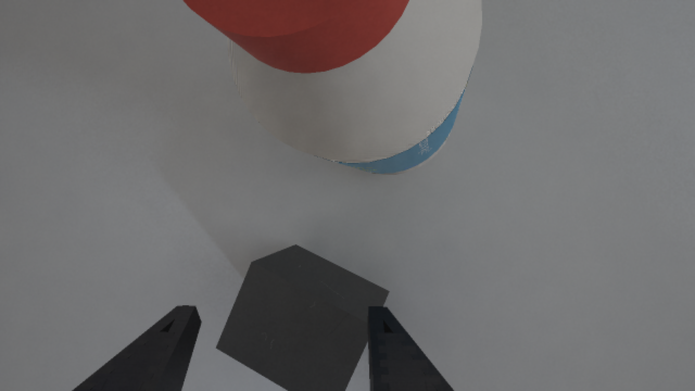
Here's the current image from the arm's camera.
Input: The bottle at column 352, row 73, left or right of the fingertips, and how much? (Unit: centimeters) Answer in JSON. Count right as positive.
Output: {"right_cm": 1.8}
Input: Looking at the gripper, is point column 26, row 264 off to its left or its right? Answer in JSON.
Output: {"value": "left"}
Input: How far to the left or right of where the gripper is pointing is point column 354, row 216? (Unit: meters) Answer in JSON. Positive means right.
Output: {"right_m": 0.020}
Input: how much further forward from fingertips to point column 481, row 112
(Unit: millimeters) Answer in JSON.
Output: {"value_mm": 70}
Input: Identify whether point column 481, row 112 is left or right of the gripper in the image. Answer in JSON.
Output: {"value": "right"}
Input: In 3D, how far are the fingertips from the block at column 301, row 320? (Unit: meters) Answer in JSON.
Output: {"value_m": 0.016}
